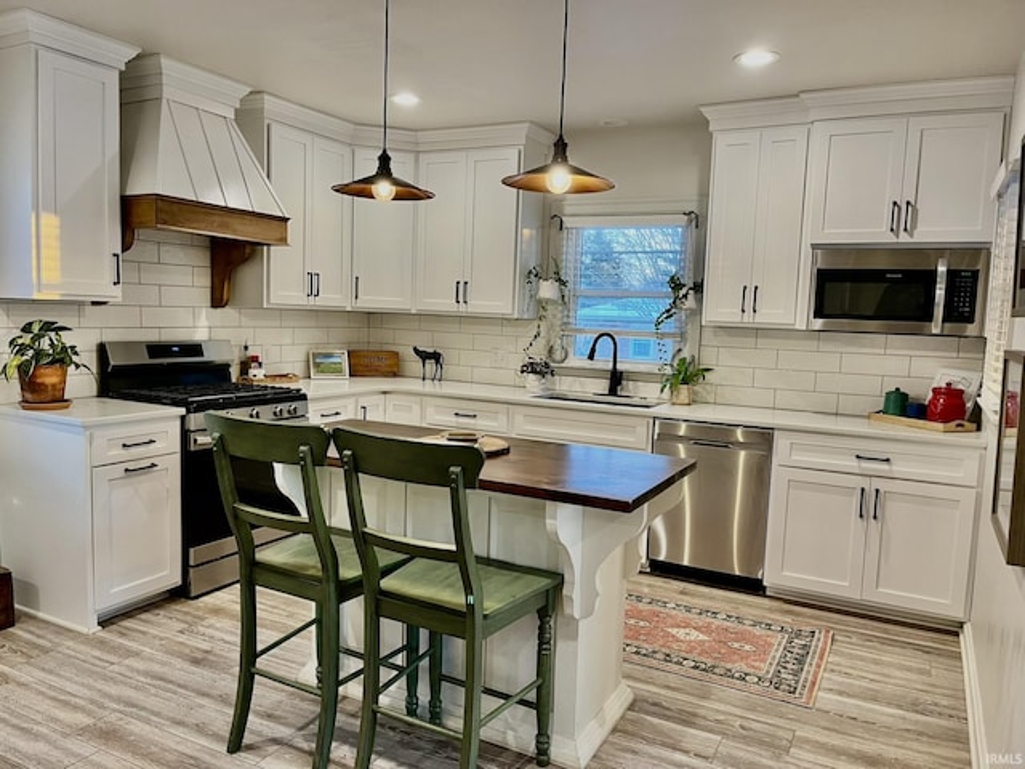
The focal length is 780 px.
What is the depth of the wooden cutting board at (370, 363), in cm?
542.6
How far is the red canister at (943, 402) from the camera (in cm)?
368.9
